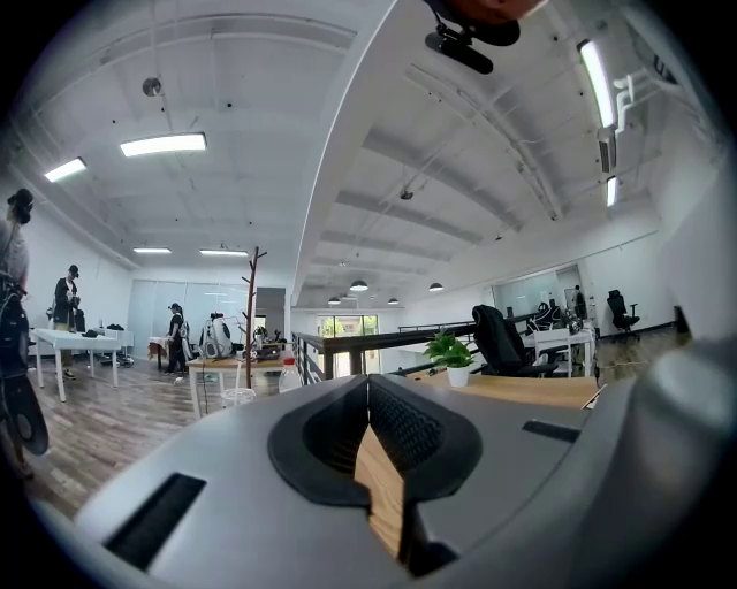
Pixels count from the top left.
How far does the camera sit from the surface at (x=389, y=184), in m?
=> 2.98m.
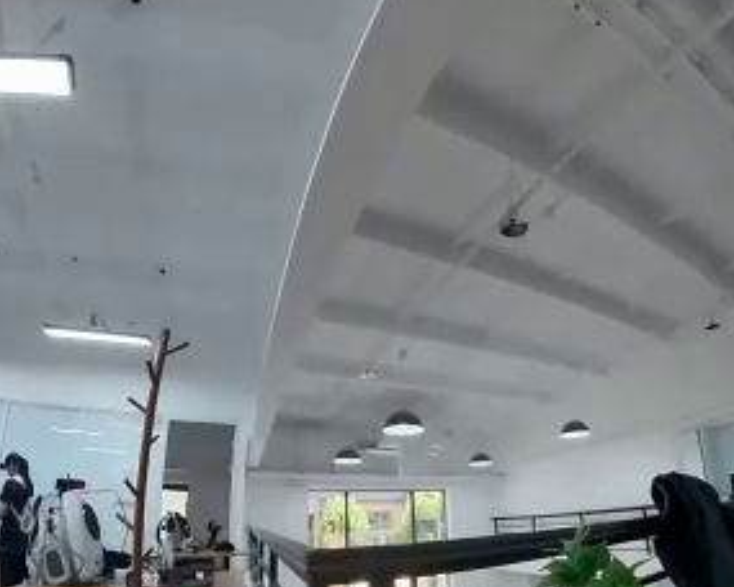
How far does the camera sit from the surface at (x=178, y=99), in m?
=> 2.64m.
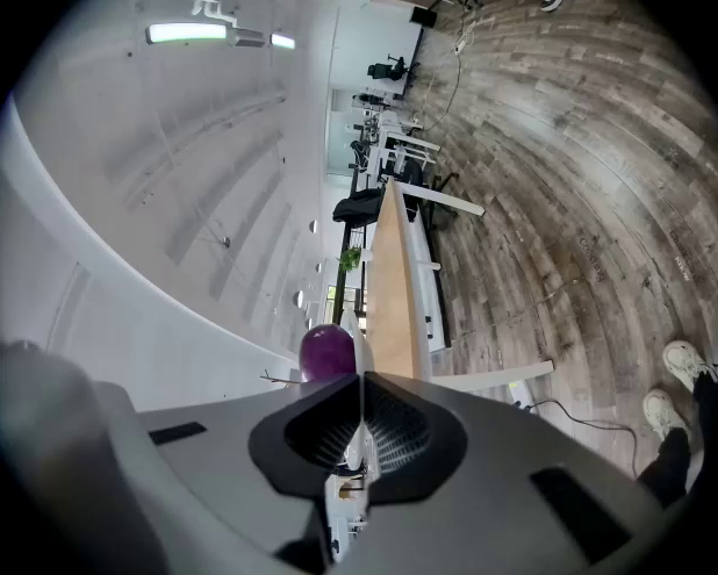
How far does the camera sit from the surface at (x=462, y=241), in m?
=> 1.32m.
